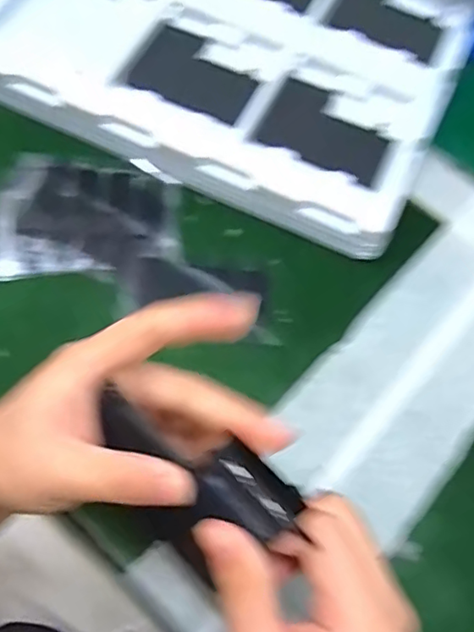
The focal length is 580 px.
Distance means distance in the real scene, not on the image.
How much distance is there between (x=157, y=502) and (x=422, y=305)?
22.5cm

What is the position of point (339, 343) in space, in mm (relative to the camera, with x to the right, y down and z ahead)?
(62, 16, 347)

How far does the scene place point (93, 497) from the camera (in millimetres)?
211

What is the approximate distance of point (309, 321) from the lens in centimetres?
35.4

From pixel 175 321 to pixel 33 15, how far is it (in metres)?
0.33

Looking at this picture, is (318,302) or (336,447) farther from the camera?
(318,302)

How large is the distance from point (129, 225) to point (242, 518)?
8.59 inches

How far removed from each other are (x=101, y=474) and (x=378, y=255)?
0.23 meters

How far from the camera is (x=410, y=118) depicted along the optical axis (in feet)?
1.32

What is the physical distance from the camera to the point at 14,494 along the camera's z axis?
219 millimetres

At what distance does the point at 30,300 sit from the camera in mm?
340

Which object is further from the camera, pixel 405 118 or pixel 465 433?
pixel 405 118

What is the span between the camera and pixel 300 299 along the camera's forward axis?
36.1cm

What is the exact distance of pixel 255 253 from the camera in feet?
1.21

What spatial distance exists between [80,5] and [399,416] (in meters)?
0.37

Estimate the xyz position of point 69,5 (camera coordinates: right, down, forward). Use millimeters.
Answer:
(-125, -231, 429)

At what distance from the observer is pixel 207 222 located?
14.72 inches

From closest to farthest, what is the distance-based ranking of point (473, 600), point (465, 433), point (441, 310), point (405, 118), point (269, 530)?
point (269, 530) → point (473, 600) → point (465, 433) → point (441, 310) → point (405, 118)

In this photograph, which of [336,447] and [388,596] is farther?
[336,447]

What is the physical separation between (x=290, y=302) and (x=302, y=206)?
5.9 cm

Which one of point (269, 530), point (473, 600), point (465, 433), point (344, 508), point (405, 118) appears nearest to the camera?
point (269, 530)

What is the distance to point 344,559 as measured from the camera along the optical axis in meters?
0.20

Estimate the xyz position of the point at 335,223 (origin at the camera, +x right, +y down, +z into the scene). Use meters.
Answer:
(0.061, -0.057, 0.358)
